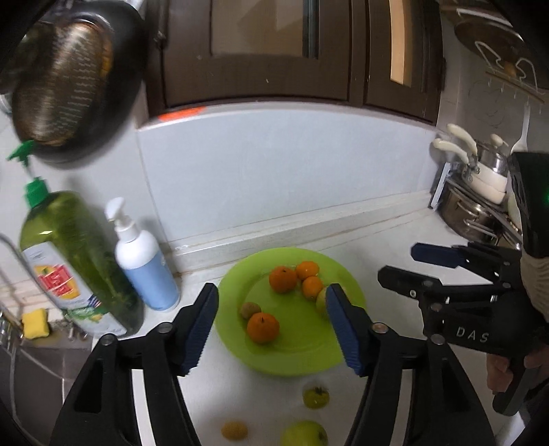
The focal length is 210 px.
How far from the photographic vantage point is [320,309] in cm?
26.7

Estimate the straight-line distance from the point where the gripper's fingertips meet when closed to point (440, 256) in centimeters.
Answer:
15.6

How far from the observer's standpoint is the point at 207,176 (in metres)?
0.282

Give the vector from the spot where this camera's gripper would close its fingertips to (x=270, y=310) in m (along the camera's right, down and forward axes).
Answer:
(-0.001, 0.078, 0.162)

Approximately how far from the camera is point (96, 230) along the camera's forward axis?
0.191 meters

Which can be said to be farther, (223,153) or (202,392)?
(223,153)

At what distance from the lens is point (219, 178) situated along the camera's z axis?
290 millimetres

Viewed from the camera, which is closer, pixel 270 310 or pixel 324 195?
pixel 270 310

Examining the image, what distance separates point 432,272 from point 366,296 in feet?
0.606

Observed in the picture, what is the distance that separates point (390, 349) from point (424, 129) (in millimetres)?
539

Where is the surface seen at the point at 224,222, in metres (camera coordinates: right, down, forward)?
(-0.078, -0.016, 0.340)

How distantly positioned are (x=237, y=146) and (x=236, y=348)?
265mm

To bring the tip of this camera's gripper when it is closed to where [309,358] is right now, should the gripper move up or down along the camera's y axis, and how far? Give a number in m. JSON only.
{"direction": "down", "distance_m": 0.121}

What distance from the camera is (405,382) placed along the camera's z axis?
0.619 ft

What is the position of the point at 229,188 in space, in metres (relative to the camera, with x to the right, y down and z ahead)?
(-0.063, -0.067, 0.305)

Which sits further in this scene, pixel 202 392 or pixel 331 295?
pixel 202 392

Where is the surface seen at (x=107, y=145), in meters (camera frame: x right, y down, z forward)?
(-0.214, -0.113, 0.194)

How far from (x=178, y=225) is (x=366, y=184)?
372 millimetres

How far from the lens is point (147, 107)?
0.236 meters

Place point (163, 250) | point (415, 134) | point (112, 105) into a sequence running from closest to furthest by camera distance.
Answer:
point (112, 105) < point (163, 250) < point (415, 134)

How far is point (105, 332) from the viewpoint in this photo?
0.205 metres

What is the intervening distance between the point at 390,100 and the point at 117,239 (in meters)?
0.627

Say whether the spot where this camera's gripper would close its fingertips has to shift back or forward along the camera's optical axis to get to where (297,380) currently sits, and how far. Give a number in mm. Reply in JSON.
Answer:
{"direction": "forward", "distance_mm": 82}

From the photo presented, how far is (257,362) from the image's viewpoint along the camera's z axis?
0.218m

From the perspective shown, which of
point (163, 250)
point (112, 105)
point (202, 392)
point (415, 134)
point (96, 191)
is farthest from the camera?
point (415, 134)

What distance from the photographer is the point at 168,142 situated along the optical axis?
23.1 centimetres

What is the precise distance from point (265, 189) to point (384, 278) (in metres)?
0.234
